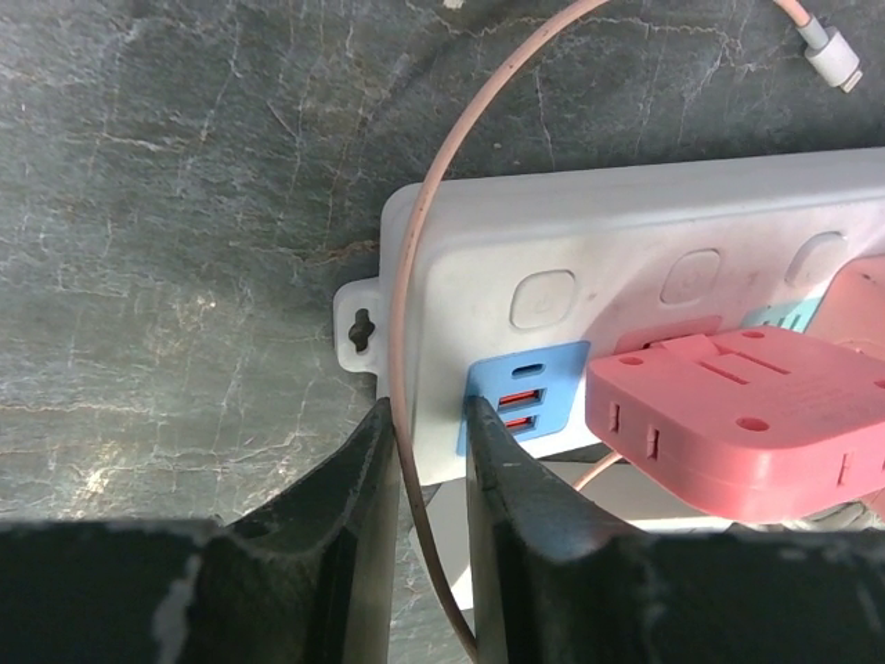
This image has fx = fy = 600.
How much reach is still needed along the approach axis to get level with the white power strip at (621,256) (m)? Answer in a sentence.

The approach depth from the fingertips to the white power strip at (621,256) is about 0.019 m.

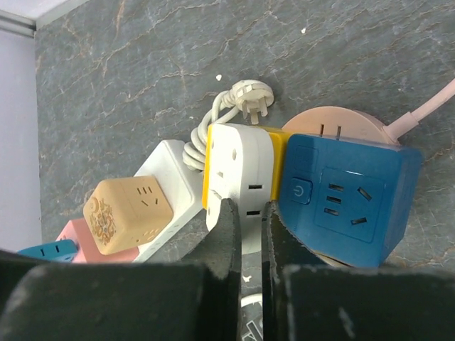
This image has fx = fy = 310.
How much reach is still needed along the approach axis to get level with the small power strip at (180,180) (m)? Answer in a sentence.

The approach depth from the fingertips to the small power strip at (180,180) is about 0.105 m.

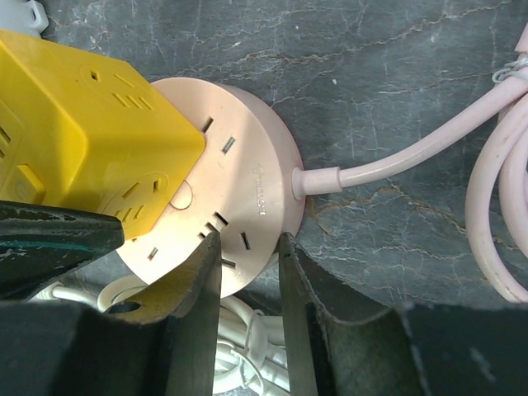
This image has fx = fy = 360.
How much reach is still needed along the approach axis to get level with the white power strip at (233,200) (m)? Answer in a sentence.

The approach depth from the fingertips to the white power strip at (233,200) is about 0.012 m.

